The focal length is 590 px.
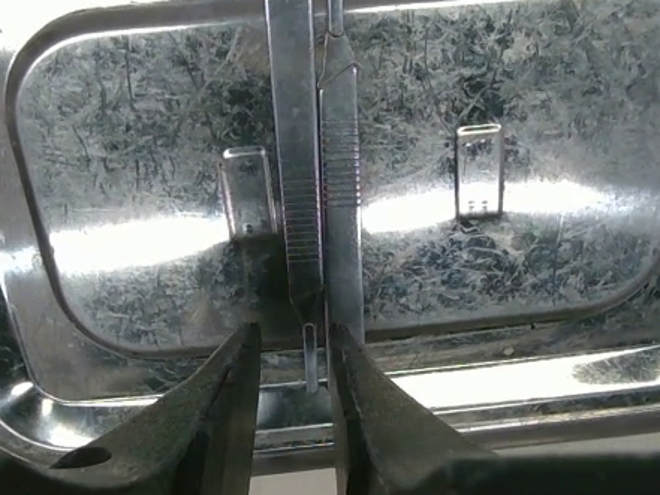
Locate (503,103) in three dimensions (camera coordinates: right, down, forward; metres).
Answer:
(0.043, -0.036, 0.144)

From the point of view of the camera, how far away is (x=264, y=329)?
163mm

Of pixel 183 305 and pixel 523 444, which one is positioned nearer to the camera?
pixel 183 305

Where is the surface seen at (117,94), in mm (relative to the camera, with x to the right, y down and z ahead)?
(-51, -37, 138)

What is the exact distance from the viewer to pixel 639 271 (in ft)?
0.534

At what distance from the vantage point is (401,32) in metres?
0.136

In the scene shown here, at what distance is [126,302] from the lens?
158 millimetres

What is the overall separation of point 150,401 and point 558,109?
136 mm

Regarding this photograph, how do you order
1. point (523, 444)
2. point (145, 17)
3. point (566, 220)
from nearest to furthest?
point (145, 17) → point (566, 220) → point (523, 444)

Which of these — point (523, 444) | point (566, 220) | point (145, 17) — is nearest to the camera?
point (145, 17)

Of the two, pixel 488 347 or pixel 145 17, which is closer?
pixel 145 17

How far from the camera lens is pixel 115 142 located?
0.142m

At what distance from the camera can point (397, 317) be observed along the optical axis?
0.539 ft

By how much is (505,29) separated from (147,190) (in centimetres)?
9.6

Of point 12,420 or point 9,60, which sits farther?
point 12,420

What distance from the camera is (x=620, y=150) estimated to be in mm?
150

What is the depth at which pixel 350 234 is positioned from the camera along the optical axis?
0.504 ft

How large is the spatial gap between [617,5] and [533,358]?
9.7 centimetres

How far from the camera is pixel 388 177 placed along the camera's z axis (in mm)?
149

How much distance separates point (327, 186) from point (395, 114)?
25 mm

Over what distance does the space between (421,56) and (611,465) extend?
0.120 m

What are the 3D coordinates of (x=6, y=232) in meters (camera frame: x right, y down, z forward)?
(-0.084, -0.004, 0.149)

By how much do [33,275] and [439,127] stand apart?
4.44 inches
